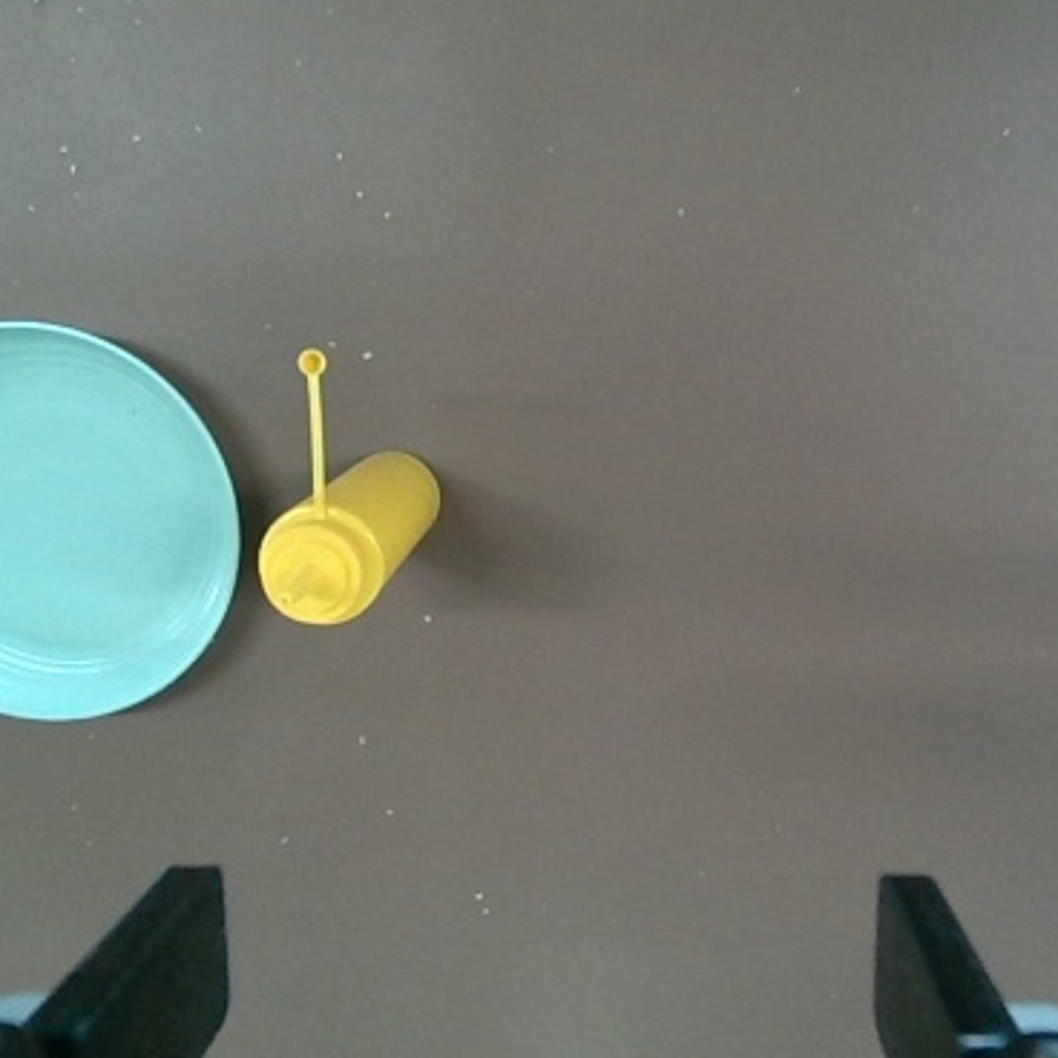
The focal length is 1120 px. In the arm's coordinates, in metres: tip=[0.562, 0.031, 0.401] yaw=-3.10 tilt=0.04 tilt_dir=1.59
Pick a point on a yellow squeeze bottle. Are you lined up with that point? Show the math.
Yellow squeeze bottle: pixel (334, 547)
Spot straight below the gripper: (605, 490)
Gap right in the image ≈ -0.098 m
Gap up in the image ≈ 0.003 m
Image right, in the arm's axes = (cos(yaw), sin(yaw)) = (cos(-3.10), sin(-3.10)) = (-0.999, -0.042)
Image up, in the arm's axes = (-sin(yaw), cos(yaw)) = (0.042, -0.999)
Move = gap right × image right + gap up × image up = -0.098 × (-0.999, -0.042) + 0.003 × (0.042, -0.999) = (0.098, 0.001) m
Target = tip + move = (0.562, 0.031) + (0.098, 0.001) = (0.660, 0.032) m
Distance to move = √(0.098² + 0.001²) = 0.098 m
Lined up (within 0.02 m)? 0.098 ≥ 0.02, so no
